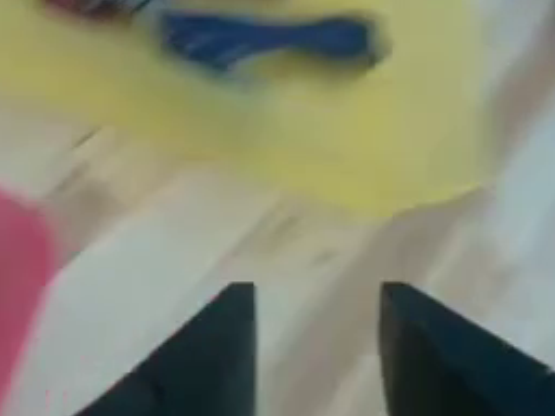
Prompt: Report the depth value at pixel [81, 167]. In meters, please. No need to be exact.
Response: 0.31 meters

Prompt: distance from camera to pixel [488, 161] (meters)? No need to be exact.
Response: 0.46 meters

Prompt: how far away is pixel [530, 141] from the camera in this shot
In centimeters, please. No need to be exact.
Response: 50 centimeters

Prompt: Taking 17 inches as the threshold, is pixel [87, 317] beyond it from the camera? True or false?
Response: False

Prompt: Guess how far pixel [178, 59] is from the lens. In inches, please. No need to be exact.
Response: 13 inches

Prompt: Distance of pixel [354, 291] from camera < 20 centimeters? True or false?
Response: False

